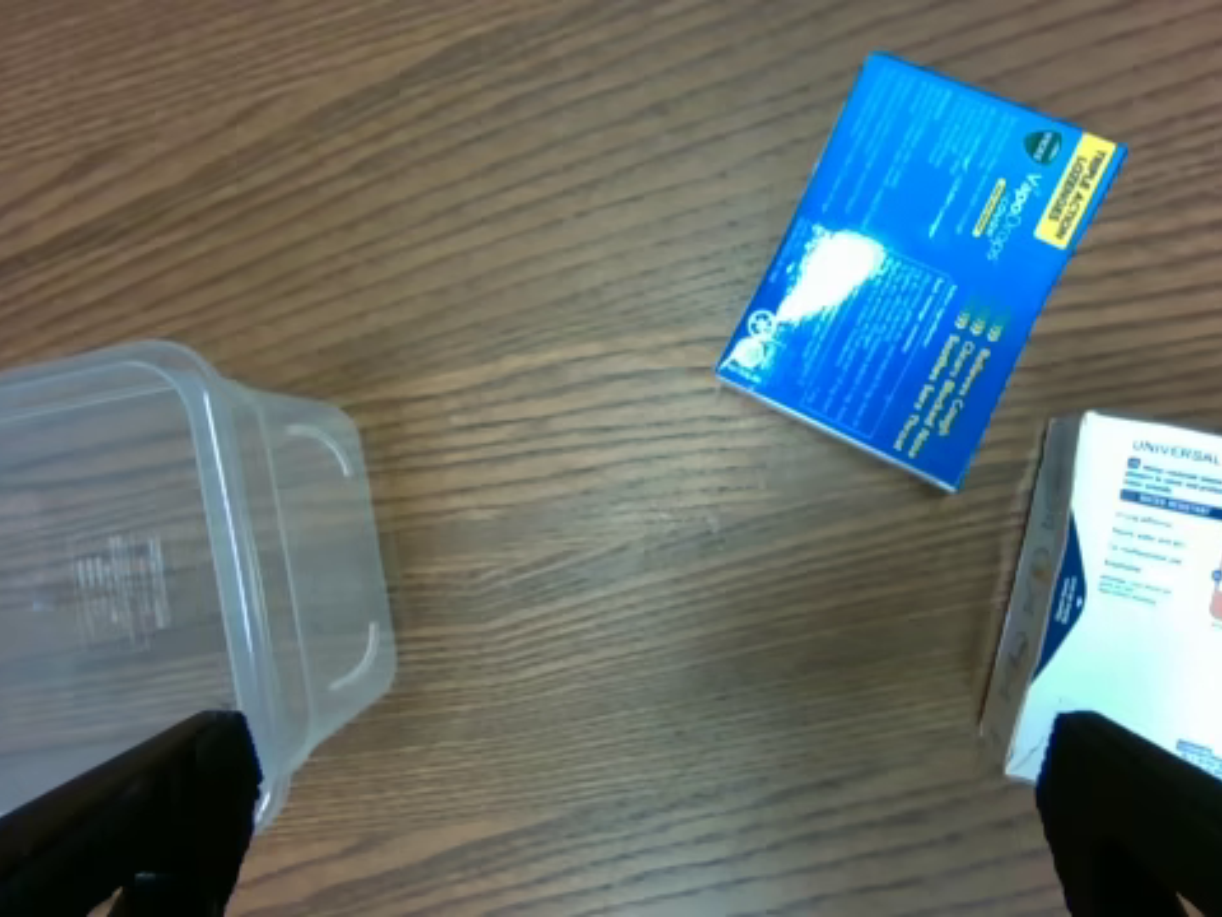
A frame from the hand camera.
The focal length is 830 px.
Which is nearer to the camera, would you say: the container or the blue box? blue box
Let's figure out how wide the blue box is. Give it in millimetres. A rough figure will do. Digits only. 77
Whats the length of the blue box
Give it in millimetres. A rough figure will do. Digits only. 111
